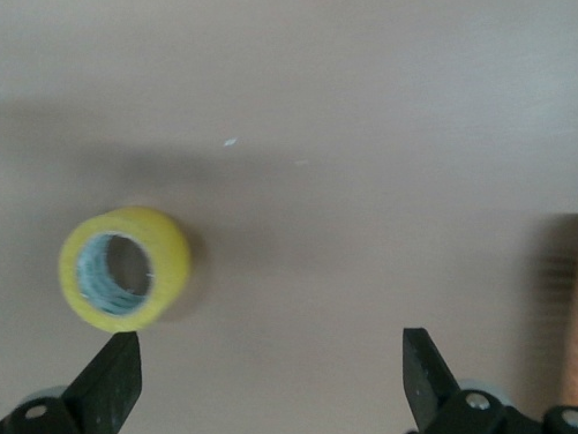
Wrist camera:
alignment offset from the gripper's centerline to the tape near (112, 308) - 0.160m to the left, then 0.090m down.
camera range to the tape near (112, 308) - 0.405m.
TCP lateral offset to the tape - 0.160m to the left.
